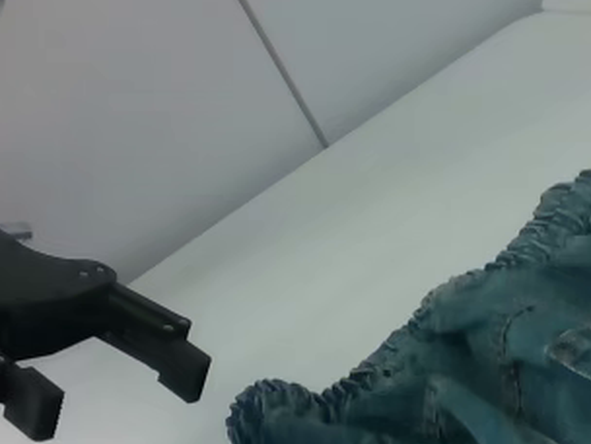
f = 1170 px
(1) depth of point x=135, y=365
Solution: 764 mm
(2) depth of point x=69, y=59
Solution: 864 mm
(3) depth of point x=74, y=94
Solution: 873 mm
(4) depth of point x=397, y=193
Solution: 777 mm
(5) depth of point x=459, y=148
Solution: 786 mm
(6) depth of point x=372, y=316
Solution: 641 mm
(7) What depth does the camera see point x=10, y=429 at?
Solution: 779 mm
